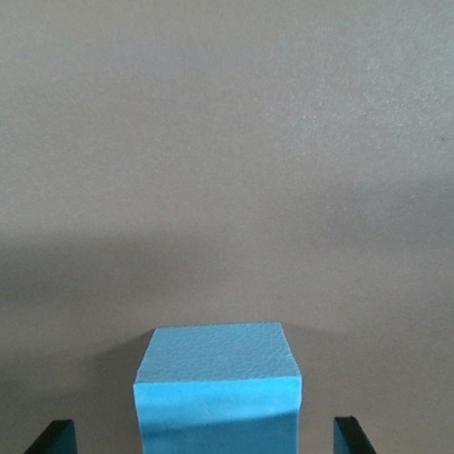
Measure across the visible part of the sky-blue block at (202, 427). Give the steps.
Actual size ≈ 5.3 cm
Edge pixels: (141, 431), (297, 423)
Size in pixels = √((297 - 141)² + (431 - 423)²) = 156 px
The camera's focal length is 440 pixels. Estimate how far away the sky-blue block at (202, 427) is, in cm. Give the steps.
Distance from the camera = focal length · actual size / size in pixels = 440 · 5.3 / 156 = 14.9 cm
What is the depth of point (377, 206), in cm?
19.9
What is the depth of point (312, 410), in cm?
21.8
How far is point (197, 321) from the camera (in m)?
0.207
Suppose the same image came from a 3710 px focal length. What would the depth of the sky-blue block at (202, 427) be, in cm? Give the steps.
Distance from the camera = focal length · actual size / size in pixels = 3710 · 5.3 / 156 = 126.0 cm
